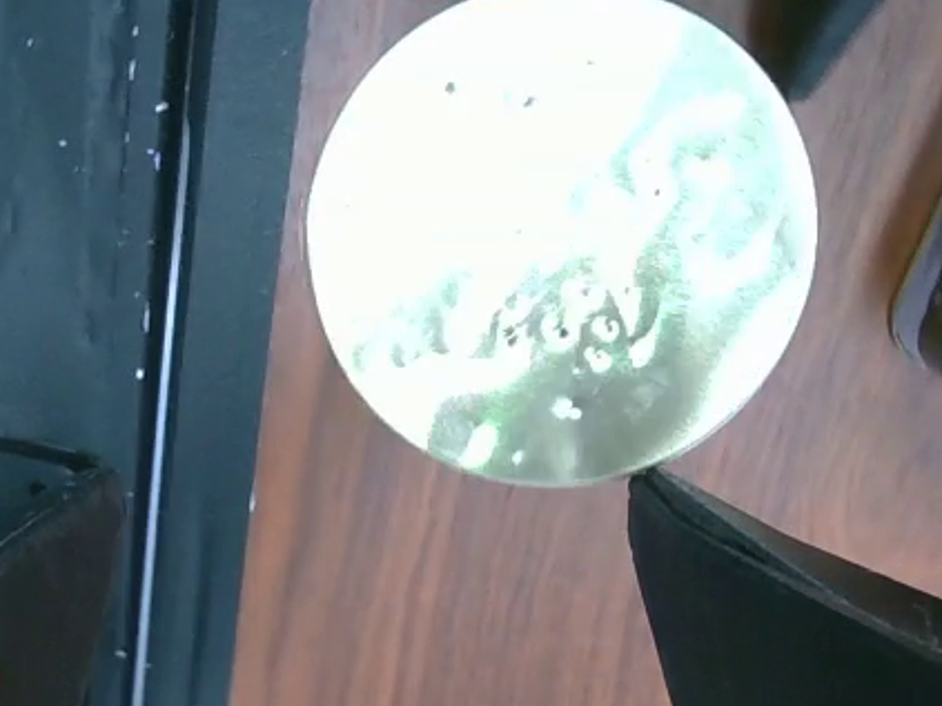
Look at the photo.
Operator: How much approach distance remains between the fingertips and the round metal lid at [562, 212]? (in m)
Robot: Along the gripper's pointing direction, the round metal lid at [562, 212] lies ahead of the fingertips by 0.031 m.
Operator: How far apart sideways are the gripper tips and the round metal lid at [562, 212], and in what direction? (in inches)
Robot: Lining my fingers up with the round metal lid at [562, 212] takes a sideways move of 1.2 in to the right.
